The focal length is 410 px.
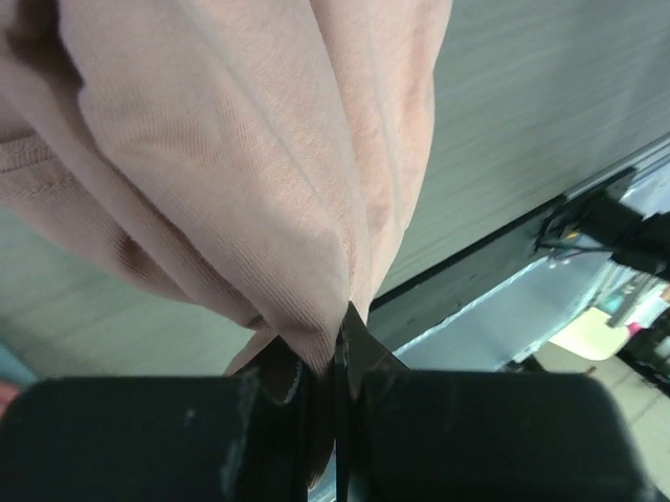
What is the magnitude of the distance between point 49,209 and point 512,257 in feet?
1.685

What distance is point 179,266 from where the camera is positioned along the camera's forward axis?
0.388 feet

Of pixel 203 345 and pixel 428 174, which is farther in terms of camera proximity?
pixel 428 174

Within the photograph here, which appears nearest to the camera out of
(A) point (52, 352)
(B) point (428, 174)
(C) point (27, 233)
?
(C) point (27, 233)

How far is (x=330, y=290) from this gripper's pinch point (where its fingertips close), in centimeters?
3.9

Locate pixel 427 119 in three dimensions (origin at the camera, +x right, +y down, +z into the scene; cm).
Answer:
(5.4, -7.9, 24.3)

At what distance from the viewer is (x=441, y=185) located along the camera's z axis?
1.157 feet

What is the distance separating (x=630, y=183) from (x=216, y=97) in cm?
69.1

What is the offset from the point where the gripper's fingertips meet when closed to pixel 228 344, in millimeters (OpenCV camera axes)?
(-81, 53, 172)

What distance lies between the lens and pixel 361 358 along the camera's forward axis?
0.089 meters

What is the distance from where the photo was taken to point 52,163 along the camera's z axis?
0.143 meters

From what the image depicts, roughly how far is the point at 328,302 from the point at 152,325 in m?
0.197

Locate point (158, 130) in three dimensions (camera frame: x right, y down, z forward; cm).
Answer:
(-4.7, -3.2, 10.8)

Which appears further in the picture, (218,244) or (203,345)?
(203,345)

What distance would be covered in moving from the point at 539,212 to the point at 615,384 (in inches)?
138.21

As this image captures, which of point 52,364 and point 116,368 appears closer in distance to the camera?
point 52,364

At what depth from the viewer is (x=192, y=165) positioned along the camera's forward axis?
108 mm

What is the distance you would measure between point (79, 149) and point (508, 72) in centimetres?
30.1

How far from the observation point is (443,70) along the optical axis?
272 mm

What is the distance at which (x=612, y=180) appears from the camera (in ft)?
1.844

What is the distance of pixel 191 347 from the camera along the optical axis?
0.299 m

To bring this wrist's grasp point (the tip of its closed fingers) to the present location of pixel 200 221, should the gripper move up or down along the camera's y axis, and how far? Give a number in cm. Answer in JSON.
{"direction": "up", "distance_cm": 2.6}

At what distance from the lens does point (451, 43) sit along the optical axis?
10.30 inches

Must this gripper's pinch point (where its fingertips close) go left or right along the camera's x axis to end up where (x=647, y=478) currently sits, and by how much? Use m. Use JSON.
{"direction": "right", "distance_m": 0.026}

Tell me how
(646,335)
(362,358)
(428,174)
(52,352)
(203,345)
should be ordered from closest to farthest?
(362,358), (52,352), (203,345), (428,174), (646,335)

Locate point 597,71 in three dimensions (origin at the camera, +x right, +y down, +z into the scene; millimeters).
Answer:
(246, -171, 382)

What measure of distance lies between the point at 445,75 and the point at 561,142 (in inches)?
8.82
